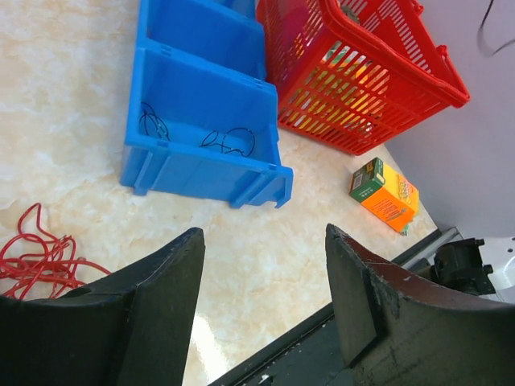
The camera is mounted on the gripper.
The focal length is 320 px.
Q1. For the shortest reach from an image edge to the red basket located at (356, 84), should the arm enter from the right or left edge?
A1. right

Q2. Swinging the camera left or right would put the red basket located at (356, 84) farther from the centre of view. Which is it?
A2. left

